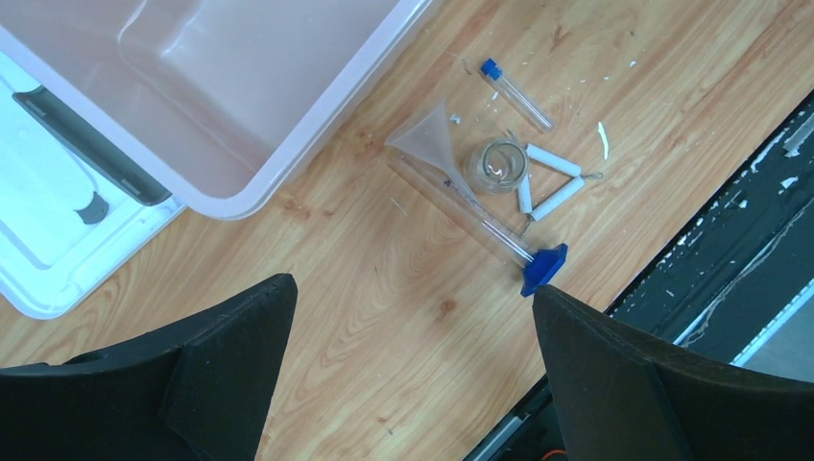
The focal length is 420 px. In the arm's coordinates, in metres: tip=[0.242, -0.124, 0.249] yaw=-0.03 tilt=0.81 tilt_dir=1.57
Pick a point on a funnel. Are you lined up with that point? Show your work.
Funnel: pixel (422, 139)
Going straight down, the gripper lands at: (422, 238)
Gap right in the picture ≈ 0.000 m
Gap up in the picture ≈ 0.083 m
Picture right, in the arm's axes = (cos(yaw), sin(yaw)) = (cos(-0.03), sin(-0.03)) = (1.000, -0.030)
Picture up, in the arm's axes = (-sin(yaw), cos(yaw)) = (0.030, 1.000)
Move = gap right × picture right + gap up × picture up = 0.000 × (1.000, -0.030) + 0.083 × (0.030, 1.000) = (0.002, 0.083) m
New position = tip + move = (0.242, -0.124) + (0.002, 0.083) = (0.244, -0.041) m
Distance to move = √(0.002² + 0.083²) = 0.083 m
Lined up (within 0.02 m)? 0.083 ≥ 0.02, so no
